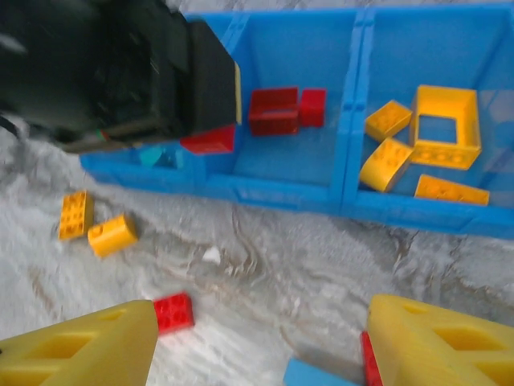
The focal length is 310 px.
From the end effector fingertips to the blue bin seen at 273,195 it is nine inches.
Looking down the gripper's axis, the fingertips are behind the blue brick seen at 318,375 by three inches.
Lining up the fingers on the blue brick seen at 318,375 means moving them two inches right and six inches down.
